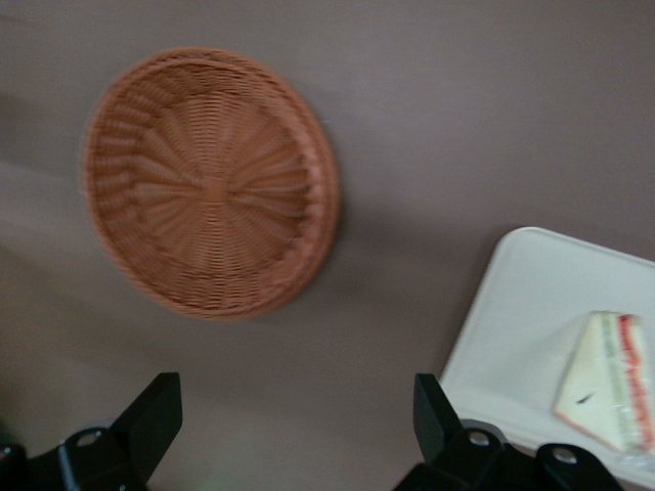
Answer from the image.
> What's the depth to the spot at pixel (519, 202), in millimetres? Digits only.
434
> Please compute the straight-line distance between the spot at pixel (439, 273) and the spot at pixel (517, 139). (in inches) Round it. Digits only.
7
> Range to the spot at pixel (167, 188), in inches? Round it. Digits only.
19
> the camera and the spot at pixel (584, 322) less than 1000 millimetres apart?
yep
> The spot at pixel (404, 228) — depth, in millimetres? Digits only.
460
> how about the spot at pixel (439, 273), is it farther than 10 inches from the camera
yep
